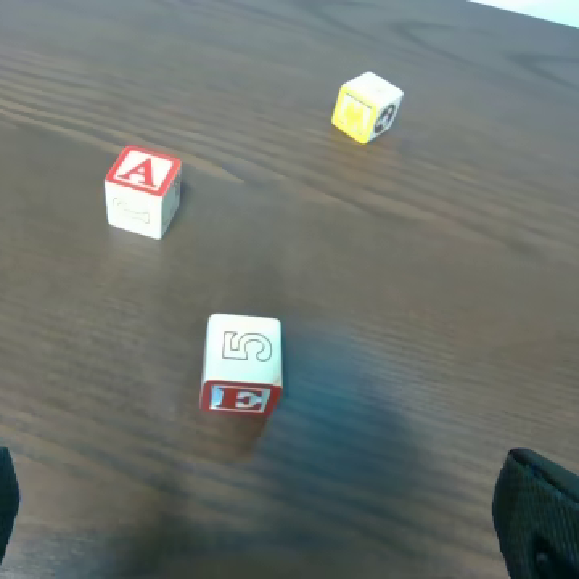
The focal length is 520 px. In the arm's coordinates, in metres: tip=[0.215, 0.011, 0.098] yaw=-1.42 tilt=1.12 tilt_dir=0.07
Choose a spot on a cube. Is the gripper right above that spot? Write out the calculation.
Cube: pixel (367, 105)
Spot straight below the gripper: below the picture
Offset right in the picture: about 0.085 m
Offset up in the picture: about 0.260 m
Picture right, in the arm's axes = (cos(yaw), sin(yaw)) = (cos(-1.42), sin(-1.42)) = (0.150, -0.989)
Picture up, in the arm's axes = (-sin(yaw), cos(yaw)) = (0.989, 0.150)
Move = offset right * picture right + offset up * picture up = 0.085 * (0.150, -0.989) + 0.260 * (0.989, 0.150) = (0.270, -0.045) m
New position = tip + move = (0.215, 0.011) + (0.270, -0.045) = (0.485, -0.034) m
Distance to move = sqrt(0.270^2 + (-0.045)^2) = 0.274 m
Lined up (within 0.02 m)? 0.274 >= 0.02, so no
